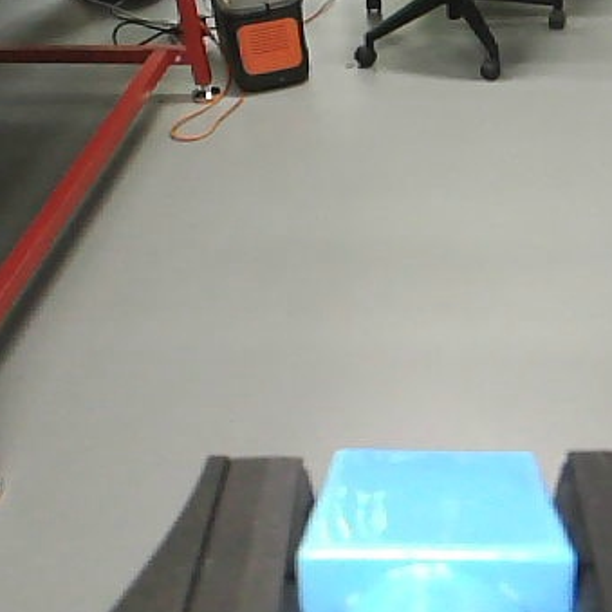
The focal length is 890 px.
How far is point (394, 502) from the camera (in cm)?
10.4
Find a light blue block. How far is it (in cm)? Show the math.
Pixel: (435, 542)
Endpoints: (298, 592), (576, 596)
Size in the image = √((576 − 298)² + (596 − 592)²) = 278 px
True size ≈ 3.0 cm
Depth = focal length × true size / size in the image = 890 × 3.0 / 278 = 9.6 cm
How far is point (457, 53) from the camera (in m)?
2.599
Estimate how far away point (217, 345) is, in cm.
171.6
